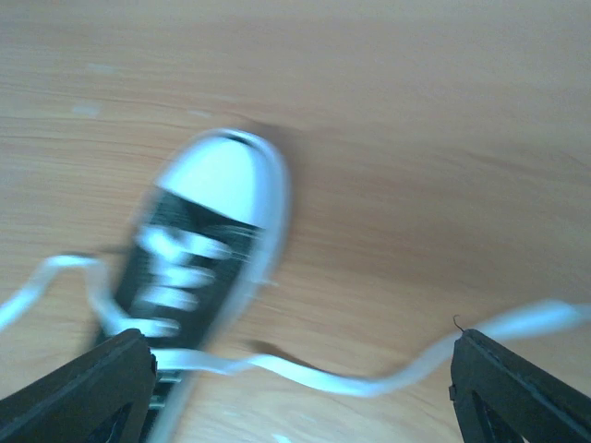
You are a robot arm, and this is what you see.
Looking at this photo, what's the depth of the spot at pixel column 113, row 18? About 32.8 centimeters from the camera.
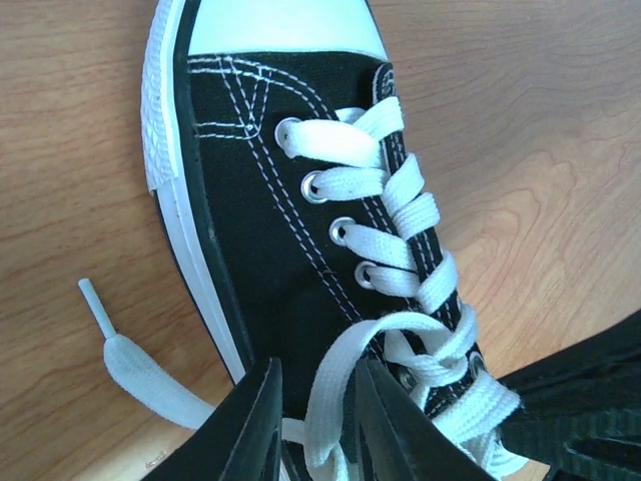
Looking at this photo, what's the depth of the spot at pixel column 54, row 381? About 10.6 centimeters from the camera.
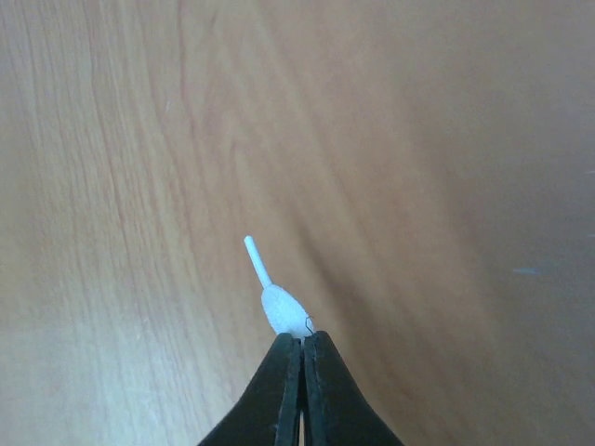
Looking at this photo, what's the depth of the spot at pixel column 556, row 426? About 12.6 centimeters from the camera.
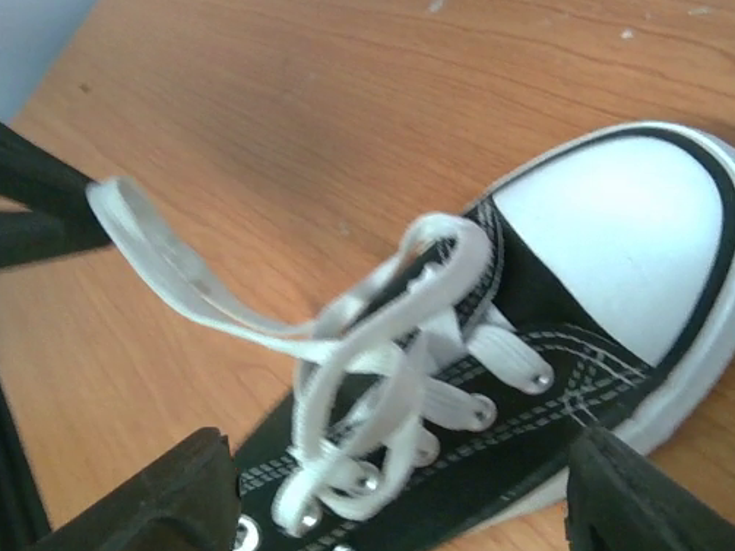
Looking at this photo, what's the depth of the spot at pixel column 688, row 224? About 13.1 centimeters from the camera.
